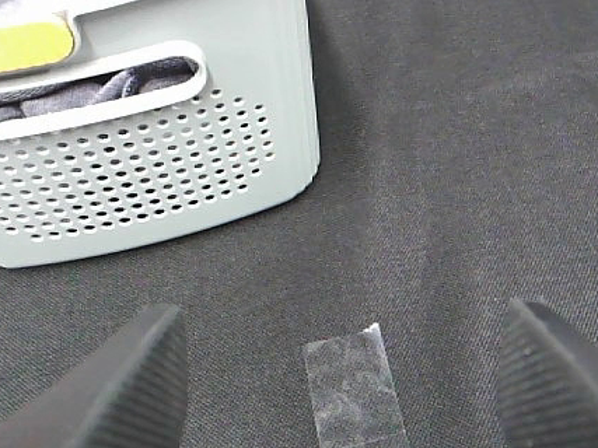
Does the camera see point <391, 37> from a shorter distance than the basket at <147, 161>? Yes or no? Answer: no
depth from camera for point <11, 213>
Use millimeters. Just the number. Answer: 394
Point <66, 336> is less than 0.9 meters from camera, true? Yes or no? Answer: yes
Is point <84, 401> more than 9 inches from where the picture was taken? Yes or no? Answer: no
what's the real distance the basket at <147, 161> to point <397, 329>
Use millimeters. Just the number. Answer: 167
